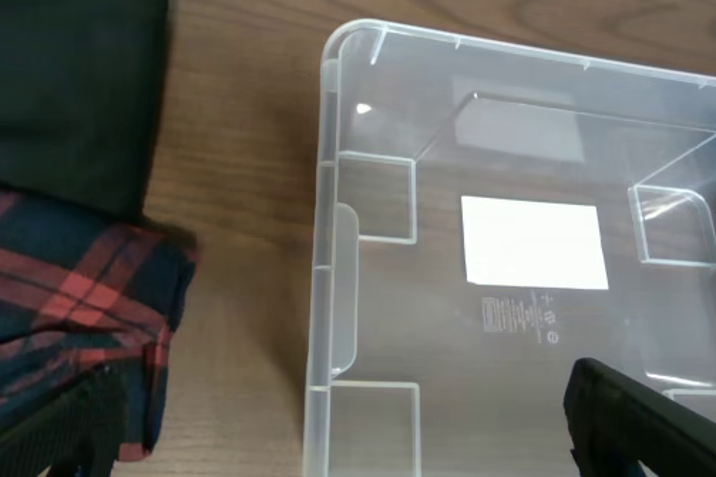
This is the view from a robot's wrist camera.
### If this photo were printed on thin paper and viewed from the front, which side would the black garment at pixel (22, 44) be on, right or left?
left

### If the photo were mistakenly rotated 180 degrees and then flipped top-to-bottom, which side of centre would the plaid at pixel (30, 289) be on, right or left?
right

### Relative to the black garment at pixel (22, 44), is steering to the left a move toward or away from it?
toward

